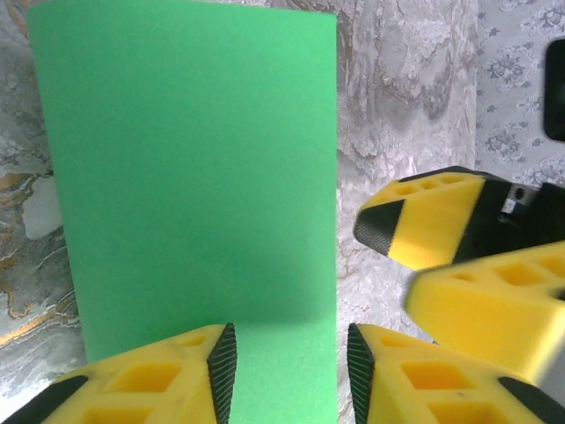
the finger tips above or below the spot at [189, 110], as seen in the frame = Below.
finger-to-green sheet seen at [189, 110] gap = 6.7 centimetres.
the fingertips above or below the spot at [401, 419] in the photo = Above.
